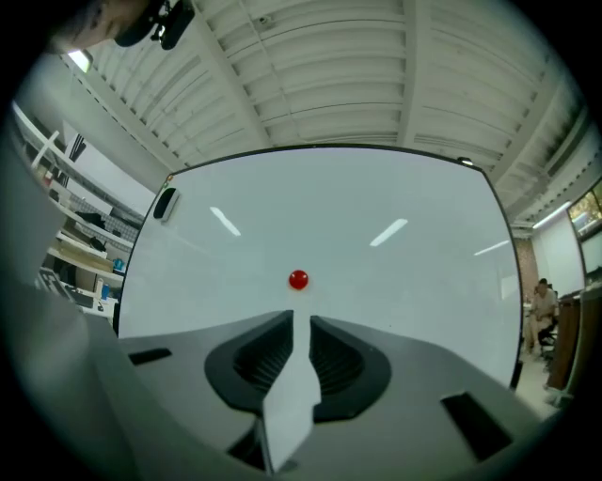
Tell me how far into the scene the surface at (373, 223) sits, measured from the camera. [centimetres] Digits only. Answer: 24.1
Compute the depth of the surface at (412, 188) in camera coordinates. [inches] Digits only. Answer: 10.1
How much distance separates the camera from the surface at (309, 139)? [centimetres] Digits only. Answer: 145.7
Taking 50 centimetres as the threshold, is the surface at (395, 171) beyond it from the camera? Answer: No.
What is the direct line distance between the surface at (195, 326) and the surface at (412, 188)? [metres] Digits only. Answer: 0.536
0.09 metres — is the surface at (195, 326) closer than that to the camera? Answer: No.
